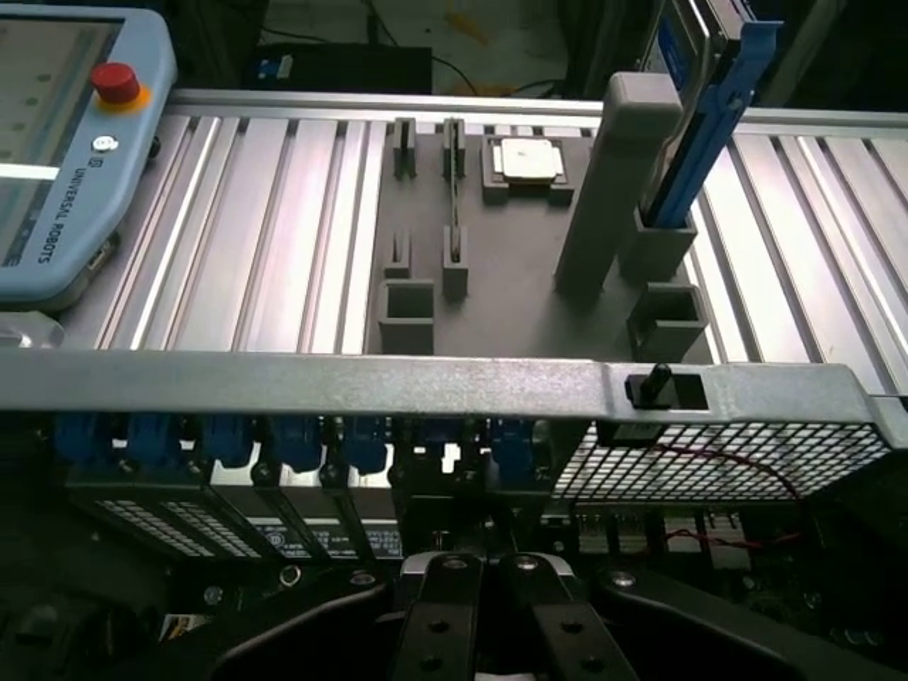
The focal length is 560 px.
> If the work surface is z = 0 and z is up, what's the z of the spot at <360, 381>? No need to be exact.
around 0.17 m
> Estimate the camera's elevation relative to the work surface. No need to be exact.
around 0.29 m
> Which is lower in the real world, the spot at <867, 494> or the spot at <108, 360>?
the spot at <867, 494>
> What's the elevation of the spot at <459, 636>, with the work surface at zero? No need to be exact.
around 0.20 m
